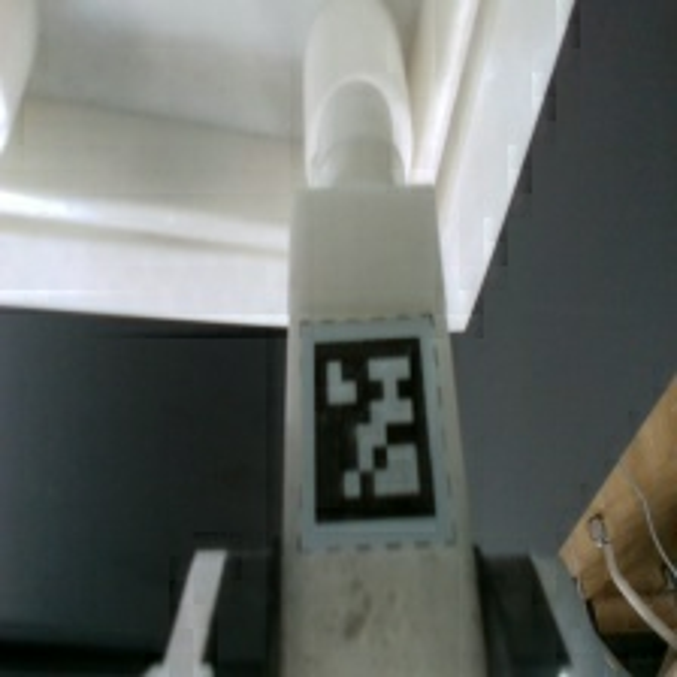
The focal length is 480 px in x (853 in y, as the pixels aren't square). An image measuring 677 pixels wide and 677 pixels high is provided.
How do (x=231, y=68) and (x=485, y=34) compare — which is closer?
(x=485, y=34)

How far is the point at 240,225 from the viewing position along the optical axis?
15.4 centimetres

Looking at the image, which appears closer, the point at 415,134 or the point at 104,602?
the point at 415,134

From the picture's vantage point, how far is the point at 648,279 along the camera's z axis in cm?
22.5

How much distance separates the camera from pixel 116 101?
6.37 inches

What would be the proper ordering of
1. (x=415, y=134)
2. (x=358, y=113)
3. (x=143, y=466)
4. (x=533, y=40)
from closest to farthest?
(x=358, y=113) → (x=533, y=40) → (x=415, y=134) → (x=143, y=466)

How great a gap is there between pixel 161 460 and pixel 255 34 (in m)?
0.160

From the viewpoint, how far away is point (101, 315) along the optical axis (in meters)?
0.210

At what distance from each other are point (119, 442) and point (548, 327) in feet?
0.730

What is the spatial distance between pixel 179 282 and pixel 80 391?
4.00 inches

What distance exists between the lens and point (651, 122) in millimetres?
185

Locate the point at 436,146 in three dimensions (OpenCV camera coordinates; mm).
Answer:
(29, -33, 150)

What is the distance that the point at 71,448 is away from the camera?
253mm

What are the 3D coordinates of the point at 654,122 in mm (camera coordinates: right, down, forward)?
(120, -46, 185)

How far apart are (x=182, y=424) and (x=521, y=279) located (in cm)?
17.3

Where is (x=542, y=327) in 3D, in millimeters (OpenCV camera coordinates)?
(98, -1, 235)

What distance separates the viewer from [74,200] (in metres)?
0.147

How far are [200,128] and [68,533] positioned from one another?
204mm

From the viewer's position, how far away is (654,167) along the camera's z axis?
0.638ft

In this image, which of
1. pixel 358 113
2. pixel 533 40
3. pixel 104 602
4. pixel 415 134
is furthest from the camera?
pixel 104 602

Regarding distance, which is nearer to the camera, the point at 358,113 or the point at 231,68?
the point at 358,113

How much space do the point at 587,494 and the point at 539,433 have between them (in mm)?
67

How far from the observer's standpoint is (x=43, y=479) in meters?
0.264
